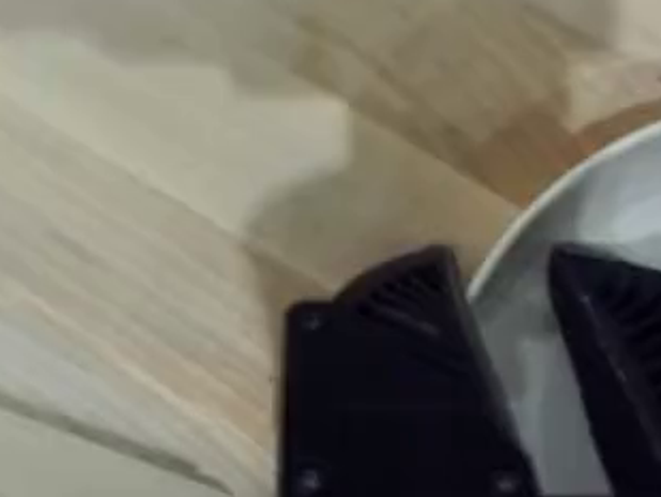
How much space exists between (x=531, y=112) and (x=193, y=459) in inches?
5.22

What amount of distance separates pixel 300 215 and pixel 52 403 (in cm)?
8.6

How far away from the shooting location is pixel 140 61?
0.204m

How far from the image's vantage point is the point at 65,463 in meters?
0.200

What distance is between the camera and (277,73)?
204 mm

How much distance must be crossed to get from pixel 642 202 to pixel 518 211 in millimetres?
31

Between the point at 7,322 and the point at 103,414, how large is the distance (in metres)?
0.036

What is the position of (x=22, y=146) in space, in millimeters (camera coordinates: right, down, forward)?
(-82, -27, 206)

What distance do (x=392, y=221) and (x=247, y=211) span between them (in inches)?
1.55

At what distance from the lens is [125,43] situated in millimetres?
203

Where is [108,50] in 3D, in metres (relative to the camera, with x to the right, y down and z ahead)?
(-0.058, -0.052, 0.203)

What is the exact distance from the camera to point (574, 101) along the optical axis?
0.676 feet

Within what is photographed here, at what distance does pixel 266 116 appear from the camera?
206 millimetres

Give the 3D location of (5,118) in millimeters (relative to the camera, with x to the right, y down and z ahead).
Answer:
(-86, -34, 205)

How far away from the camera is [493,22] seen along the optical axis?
20.3 cm

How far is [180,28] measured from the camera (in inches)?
7.97

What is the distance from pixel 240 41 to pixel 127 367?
0.094 metres

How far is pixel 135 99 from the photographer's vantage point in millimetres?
205
